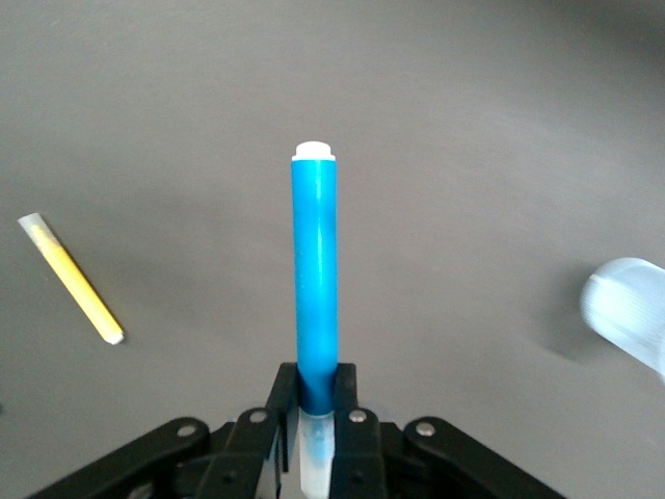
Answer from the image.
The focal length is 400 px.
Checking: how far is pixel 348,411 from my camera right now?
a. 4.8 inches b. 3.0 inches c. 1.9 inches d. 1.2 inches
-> a. 4.8 inches
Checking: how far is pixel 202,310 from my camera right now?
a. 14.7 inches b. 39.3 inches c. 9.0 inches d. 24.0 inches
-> a. 14.7 inches
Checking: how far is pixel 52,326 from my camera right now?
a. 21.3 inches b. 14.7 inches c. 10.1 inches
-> b. 14.7 inches
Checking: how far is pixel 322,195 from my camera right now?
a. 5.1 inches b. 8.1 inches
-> a. 5.1 inches
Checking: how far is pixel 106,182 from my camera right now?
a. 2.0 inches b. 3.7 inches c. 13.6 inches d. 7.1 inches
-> c. 13.6 inches
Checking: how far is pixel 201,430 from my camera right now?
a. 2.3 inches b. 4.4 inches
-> b. 4.4 inches
